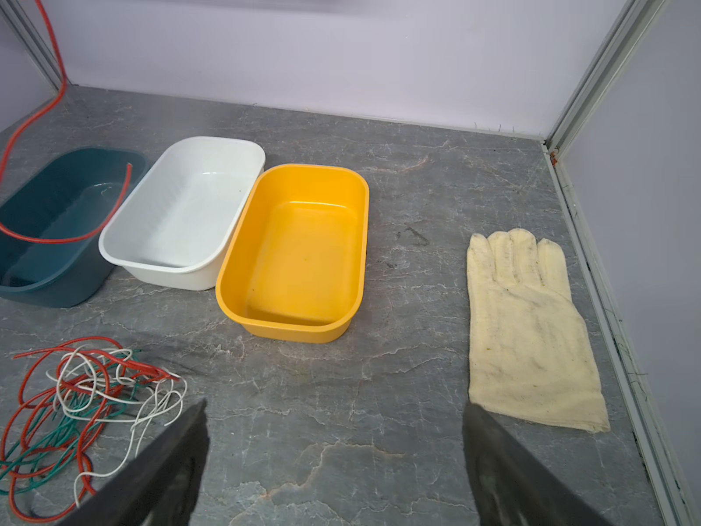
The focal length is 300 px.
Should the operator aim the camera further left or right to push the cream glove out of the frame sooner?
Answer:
left
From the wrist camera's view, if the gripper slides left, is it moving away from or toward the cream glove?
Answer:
away from
